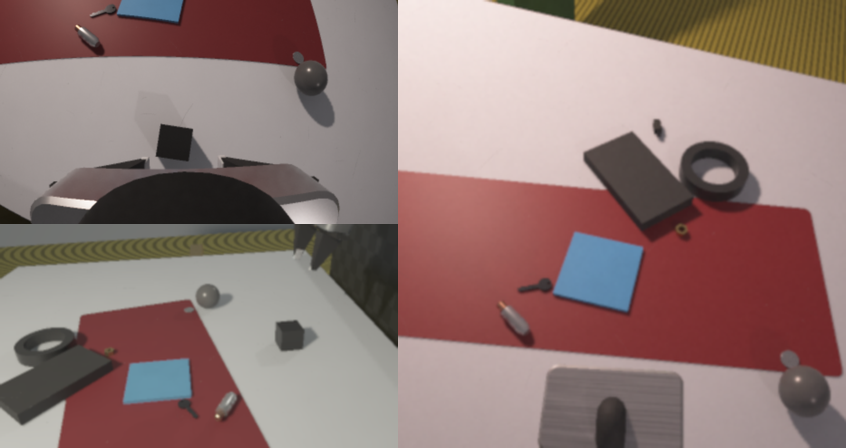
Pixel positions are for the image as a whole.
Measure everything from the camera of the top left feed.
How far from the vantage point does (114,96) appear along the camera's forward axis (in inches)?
11.94

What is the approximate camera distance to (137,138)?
0.298 meters

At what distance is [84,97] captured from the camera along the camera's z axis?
29.6 cm

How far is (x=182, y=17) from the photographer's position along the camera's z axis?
1.111 ft

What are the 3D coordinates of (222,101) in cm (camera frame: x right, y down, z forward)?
(3.4, -1.5, 32.4)

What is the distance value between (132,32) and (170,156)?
0.201m

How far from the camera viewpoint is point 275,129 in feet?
1.080

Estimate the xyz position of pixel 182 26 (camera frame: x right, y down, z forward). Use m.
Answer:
(-0.025, -0.136, 0.336)

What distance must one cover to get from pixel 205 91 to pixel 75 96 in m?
0.195

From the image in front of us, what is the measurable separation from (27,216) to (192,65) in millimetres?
358

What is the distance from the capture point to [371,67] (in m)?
0.391

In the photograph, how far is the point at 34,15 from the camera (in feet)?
0.999

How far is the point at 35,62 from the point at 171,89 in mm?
237

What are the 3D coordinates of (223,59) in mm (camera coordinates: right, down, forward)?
(38, -81, 337)

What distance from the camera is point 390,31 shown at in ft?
1.426

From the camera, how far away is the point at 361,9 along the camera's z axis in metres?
0.423
